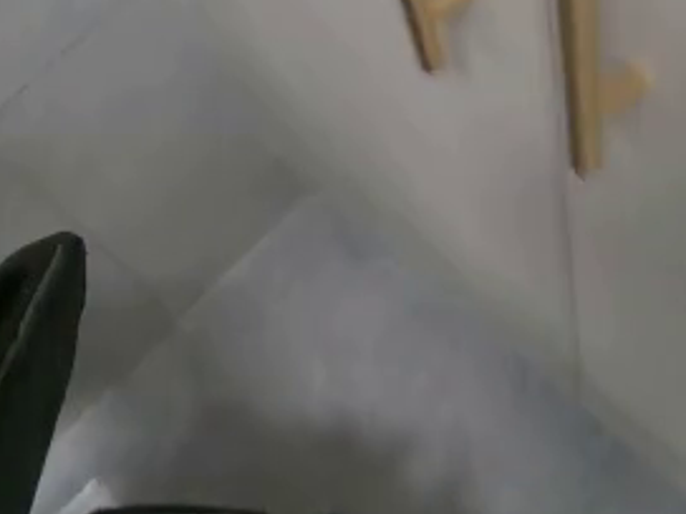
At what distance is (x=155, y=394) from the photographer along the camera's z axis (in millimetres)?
1025

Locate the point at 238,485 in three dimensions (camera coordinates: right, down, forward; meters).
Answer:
(-0.122, 0.265, 0.942)

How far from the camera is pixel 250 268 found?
1019 mm

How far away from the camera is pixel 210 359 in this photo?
1006mm

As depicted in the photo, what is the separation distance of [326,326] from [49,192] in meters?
0.340

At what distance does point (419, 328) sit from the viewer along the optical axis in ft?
2.962

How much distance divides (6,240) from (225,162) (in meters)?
0.246

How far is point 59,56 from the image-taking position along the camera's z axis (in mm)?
727

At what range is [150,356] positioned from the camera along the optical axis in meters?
1.023

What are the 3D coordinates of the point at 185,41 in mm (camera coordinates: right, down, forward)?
(-152, -207, 794)

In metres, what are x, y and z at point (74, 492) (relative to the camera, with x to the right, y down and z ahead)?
(-0.345, 0.303, 1.038)

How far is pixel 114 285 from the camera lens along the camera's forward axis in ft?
2.998

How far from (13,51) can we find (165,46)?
142 millimetres

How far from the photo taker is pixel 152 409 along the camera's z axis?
1.020 metres

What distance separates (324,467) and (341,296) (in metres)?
0.196

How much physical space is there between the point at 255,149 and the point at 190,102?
4.50 inches

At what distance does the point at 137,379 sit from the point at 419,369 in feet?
1.222

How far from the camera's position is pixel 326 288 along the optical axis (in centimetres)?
96.7
